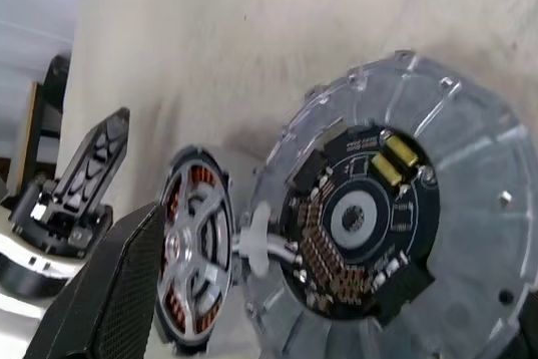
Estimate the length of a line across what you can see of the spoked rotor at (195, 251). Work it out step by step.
True size ≈ 7.7 cm
Opposite edges: (190, 352), (201, 148)
Apparent size = √((201 - 190)² + (352 - 148)²) = 204 px
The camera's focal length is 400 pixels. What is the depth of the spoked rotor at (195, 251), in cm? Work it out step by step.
Distance = focal length × true size / apparent size = 400 × 7.7 / 204 = 15.1 cm
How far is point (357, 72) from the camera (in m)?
0.114
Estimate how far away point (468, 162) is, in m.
0.079
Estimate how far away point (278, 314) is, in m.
0.114
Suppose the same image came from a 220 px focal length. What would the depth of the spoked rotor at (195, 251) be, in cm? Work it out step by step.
Distance = focal length × true size / apparent size = 220 × 7.7 / 204 = 8.3 cm
